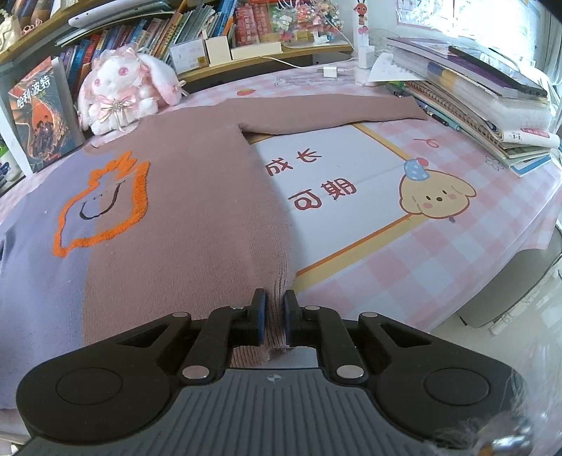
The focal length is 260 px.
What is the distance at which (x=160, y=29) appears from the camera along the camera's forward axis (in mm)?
439

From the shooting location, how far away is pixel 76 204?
26.7 cm

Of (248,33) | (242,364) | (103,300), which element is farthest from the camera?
(248,33)

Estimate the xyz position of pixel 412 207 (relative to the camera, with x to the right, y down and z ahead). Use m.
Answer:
(0.125, -0.024, 0.208)

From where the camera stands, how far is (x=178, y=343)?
7.2 centimetres

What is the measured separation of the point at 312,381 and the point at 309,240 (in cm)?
15.0

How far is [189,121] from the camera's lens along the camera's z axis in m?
0.360

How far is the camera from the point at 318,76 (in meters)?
0.480

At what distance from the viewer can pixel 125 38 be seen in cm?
40.5

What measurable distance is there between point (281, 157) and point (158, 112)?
13.29 inches

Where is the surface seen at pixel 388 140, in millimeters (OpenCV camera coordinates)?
(142, -114, 284)

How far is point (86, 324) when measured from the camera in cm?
14.6

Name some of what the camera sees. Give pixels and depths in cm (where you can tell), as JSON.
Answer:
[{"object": "book", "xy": [38, 116]}, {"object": "white plush rabbit", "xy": [123, 91], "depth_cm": 38.8}]

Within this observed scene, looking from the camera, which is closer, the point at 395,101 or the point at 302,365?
the point at 302,365

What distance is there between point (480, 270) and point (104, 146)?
546 mm

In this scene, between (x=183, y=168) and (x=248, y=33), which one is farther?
(x=248, y=33)

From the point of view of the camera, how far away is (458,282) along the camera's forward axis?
155 mm

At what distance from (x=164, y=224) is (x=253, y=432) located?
21.0 cm
